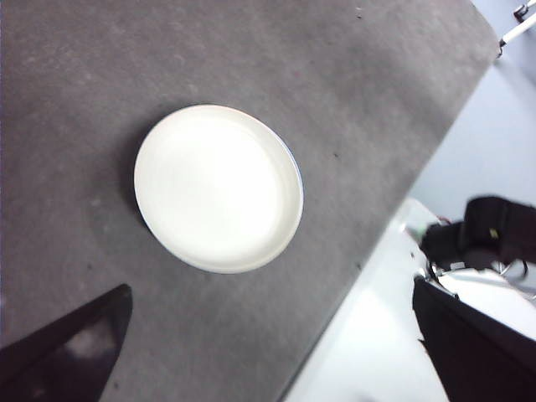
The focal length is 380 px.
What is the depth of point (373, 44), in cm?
64.0
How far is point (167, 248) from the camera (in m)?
0.421
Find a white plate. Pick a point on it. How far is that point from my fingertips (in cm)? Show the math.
Where the fingertips would meet: pixel (277, 292), depth ≈ 12.3 cm
White plate: pixel (217, 188), depth ≈ 46.7 cm
Ahead = object depth - fingertip depth = 46.7 - 12.3 = 34.4 cm
Right of the fingertips ≈ -7.1 cm
Down from the fingertips ≈ -4.6 cm
Straight-line distance = √(ahead² + right² + down²) = √(34.4² + (-7.1)² + (-4.6)²) = 35.4 cm
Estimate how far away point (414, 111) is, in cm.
63.9
